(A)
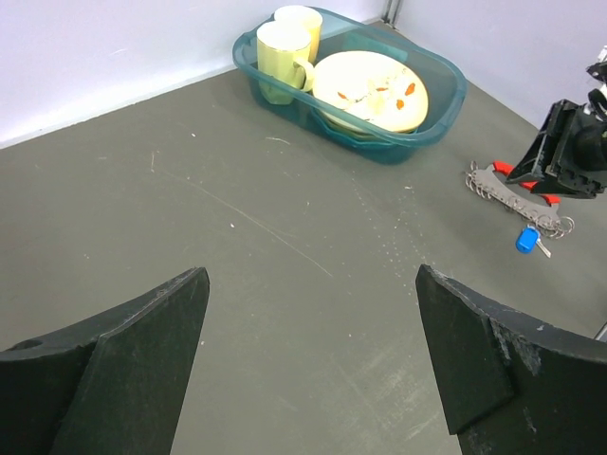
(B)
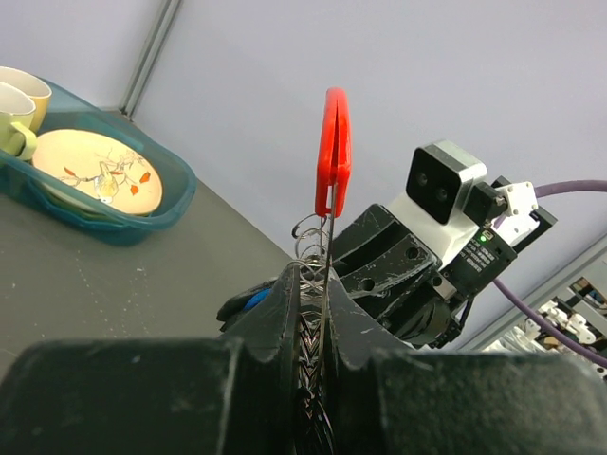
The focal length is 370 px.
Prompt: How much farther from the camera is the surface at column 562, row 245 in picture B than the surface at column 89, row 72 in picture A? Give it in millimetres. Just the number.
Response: 167

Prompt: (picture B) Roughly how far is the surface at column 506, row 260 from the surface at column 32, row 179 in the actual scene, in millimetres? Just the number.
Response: 588

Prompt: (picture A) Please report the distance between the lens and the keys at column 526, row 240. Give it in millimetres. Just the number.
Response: 537

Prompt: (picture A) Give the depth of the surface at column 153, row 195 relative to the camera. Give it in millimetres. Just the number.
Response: 520

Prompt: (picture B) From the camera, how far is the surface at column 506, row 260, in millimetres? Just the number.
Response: 278

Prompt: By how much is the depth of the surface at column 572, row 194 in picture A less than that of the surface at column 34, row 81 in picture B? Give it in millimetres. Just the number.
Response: 121

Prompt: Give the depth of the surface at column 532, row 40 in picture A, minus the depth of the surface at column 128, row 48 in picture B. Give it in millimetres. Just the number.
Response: -150

